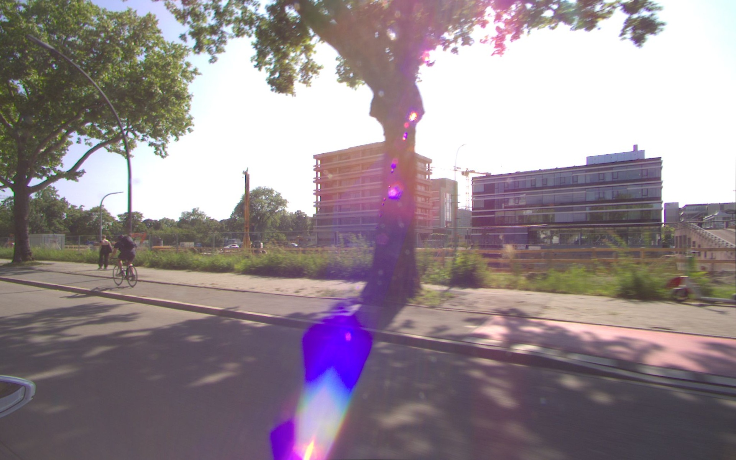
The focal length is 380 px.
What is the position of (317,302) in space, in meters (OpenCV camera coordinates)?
(-1.20, 1.49, 8.94)

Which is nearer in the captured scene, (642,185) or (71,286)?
(71,286)

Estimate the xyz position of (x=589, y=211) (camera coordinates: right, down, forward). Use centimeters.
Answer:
(4630, -522, 7869)

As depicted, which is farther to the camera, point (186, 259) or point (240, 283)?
point (186, 259)

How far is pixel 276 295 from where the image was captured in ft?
33.6

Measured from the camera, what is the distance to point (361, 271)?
1343 centimetres

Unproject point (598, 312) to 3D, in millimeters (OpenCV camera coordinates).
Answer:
(4541, 1440, 7435)

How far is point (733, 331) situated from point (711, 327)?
270mm

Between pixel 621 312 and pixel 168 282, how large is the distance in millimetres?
13290

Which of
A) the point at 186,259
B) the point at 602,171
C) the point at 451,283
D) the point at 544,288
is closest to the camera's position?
the point at 544,288

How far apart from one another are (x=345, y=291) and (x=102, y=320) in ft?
18.3

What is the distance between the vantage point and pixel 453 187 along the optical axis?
12.5 meters

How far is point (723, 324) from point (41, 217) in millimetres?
104943

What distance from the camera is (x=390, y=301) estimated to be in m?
8.47

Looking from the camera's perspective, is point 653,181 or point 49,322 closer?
point 49,322

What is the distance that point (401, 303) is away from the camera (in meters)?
8.22

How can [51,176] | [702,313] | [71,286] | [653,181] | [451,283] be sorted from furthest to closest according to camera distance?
[653,181]
[51,176]
[71,286]
[451,283]
[702,313]

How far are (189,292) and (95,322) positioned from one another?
3.68 meters

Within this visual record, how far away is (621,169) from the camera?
248 feet

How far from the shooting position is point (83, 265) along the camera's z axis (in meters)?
21.8

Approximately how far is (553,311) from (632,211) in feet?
272

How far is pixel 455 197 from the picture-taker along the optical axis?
1261 cm

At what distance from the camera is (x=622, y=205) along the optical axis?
75.5 metres
